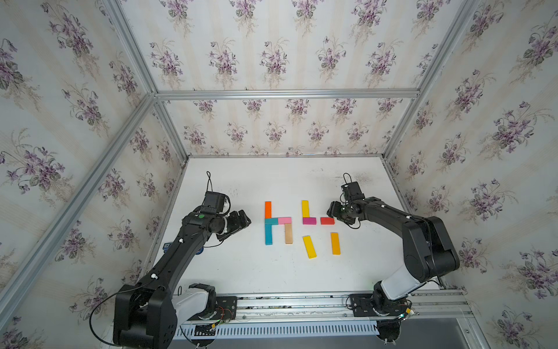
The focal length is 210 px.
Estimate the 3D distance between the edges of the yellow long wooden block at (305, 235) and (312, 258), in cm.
9.5
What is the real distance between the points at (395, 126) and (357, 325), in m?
0.94
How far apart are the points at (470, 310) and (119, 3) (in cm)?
160.7
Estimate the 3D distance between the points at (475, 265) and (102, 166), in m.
1.28
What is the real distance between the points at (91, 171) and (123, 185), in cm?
16.8
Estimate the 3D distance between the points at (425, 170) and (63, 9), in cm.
138.5
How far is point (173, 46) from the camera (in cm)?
82.7
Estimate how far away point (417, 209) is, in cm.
103.1
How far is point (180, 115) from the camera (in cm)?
104.9
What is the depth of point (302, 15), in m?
0.77
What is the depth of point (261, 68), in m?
0.91
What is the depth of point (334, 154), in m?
1.27
